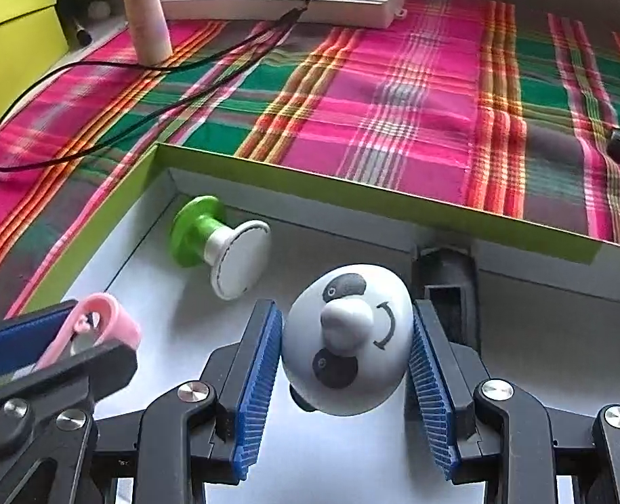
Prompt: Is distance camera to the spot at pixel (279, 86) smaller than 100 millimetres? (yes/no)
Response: No

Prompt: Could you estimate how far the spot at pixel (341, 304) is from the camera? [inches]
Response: About 4.3 inches

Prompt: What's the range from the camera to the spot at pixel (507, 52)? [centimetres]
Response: About 28.0 centimetres

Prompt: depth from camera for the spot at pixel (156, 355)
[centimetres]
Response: About 16.2 centimetres

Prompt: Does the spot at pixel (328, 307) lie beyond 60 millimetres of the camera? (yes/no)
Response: Yes

